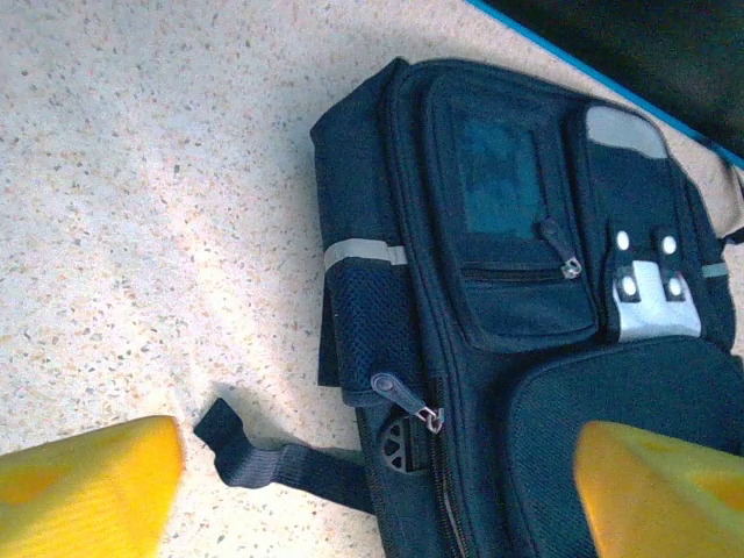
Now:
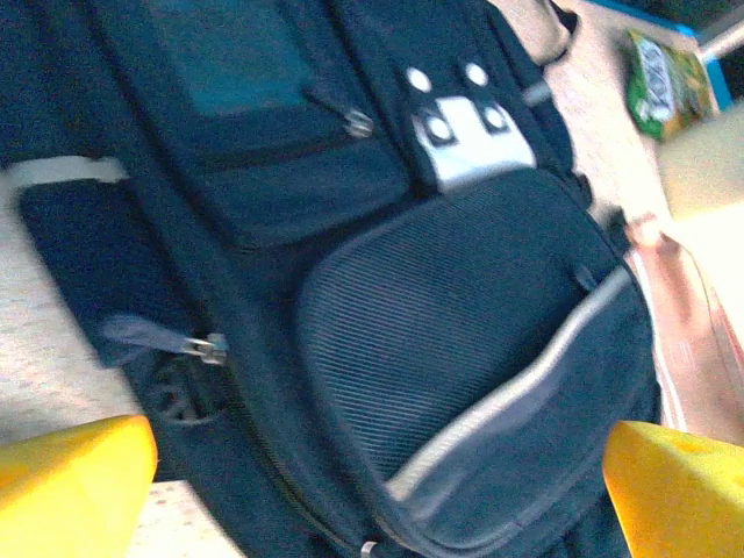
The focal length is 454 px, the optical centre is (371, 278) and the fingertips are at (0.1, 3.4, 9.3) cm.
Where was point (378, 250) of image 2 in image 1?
[569, 379]
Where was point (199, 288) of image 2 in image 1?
[438, 367]
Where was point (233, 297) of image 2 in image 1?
[460, 382]
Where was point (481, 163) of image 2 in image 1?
[656, 324]
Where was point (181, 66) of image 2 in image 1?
[465, 192]
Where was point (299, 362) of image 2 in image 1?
[499, 455]
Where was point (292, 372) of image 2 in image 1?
[492, 461]
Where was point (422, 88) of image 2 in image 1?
[623, 249]
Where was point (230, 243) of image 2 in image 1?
[466, 340]
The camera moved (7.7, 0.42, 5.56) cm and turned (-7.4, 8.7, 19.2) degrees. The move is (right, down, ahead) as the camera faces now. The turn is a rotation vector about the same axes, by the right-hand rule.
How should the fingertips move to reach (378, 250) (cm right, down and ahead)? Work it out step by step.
Same point in image 1: (569, 379)
Lens distortion: small
Without the rotation = (569, 379) rotated by (7.4, -8.7, -19.2) degrees = (502, 261)
Shift in x = 502 - 378 = 124 px
Pixels from centre = 502 - 371 = 131 px
Depth = (focal length * move right - pixels from centre * move ahead) / shift = (454 * 7.7 - 131 * 5.56) / 124 = (3495.8 - 728.36) / 124 = 2767.44 / 124 = 22.3 cm
Right of the camera = (x - centre x) * depth / focal length = (378 - 371) * 22.3 / 454 = 0.3 cm
Down from the camera = (y - centre y) * depth / focal length = (250 - 278) * 22.3 / 454 = -1.4 cm
From the fingertips = (right, down, depth) - fingertips = (0.3, -1.4, 22.3) - (0.1, 3.4, 9.3) = (0.2, -4.8, 13.0) cm
Between the fingers? no
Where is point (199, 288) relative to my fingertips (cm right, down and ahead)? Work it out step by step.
Same point in image 1: (438, 367)
Lens distortion: small
Without the rotation = (438, 367) rotated by (7.4, -8.7, -19.2) degrees = (384, 293)
Shift in x = 384 - 199 = 185 px
Pixels from centre = 384 - 371 = 13 px
Depth = (focal length * move right - pixels from centre * move ahead) / shift = (454 * 7.7 - 13 * 5.56) / 185 = (3495.8 - 72.28) / 185 = 3423.52 / 185 = 18.5 cm
Right of the camera = (x - centre x) * depth / focal length = (199 - 371) * 18.5 / 454 = -7.0 cm
Down from the camera = (y - centre y) * depth / focal length = (288 - 278) * 18.5 / 454 = 0.4 cm
From the fingertips = (right, down, depth) - fingertips = (-7.0, 0.4, 18.5) - (0.1, 3.4, 9.3) = (-7.1, -3.0, 9.2) cm
Between the fingers? no
